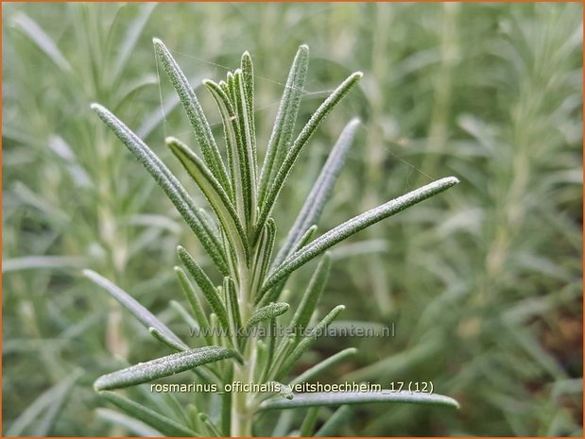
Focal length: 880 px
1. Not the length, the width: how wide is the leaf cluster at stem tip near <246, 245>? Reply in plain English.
About 50 mm, judging by the image.
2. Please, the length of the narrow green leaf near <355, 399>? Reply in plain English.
Somewhere around 26 mm.
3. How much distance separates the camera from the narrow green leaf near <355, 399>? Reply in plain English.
Its depth is about 118 mm.
